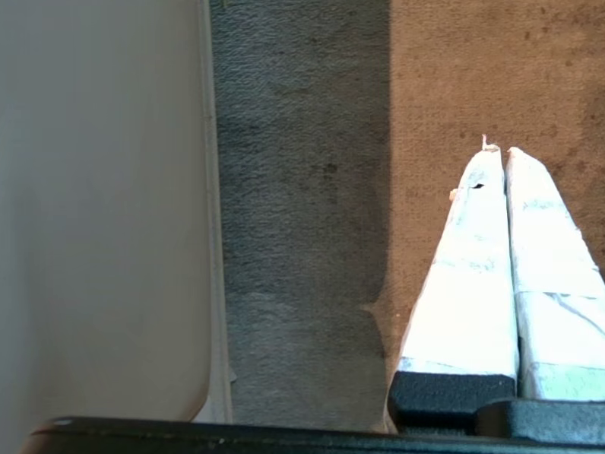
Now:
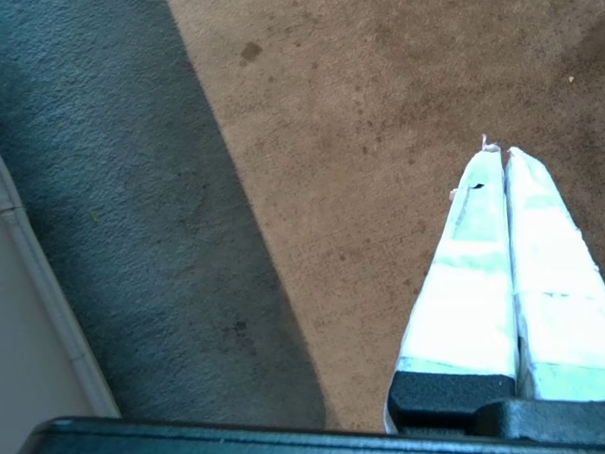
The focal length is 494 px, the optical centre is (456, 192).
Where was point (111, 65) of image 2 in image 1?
out of view
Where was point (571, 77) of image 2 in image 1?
out of view
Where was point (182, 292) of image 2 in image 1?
[284, 113]
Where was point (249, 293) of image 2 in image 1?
[353, 138]
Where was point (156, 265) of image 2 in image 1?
[270, 76]
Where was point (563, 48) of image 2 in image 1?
out of view
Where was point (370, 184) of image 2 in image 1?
[519, 71]
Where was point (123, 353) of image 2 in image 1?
hidden
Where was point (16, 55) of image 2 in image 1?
out of view
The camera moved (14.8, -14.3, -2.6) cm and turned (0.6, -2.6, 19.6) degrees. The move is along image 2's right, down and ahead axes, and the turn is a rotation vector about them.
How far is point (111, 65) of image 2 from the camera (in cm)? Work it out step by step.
Match in image 1: out of view, so can't triangulate
Depth by eye ≈ 57.2 cm
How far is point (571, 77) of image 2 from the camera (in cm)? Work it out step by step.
Match in image 1: out of view, so can't triangulate
Depth by eye ≈ 55.7 cm
